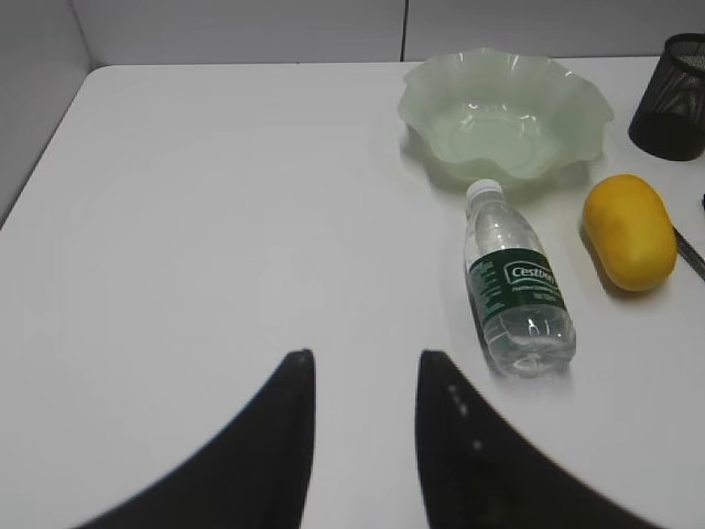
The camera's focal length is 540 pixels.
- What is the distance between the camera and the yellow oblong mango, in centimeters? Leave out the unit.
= 42.7
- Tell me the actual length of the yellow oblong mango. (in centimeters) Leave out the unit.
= 10.0
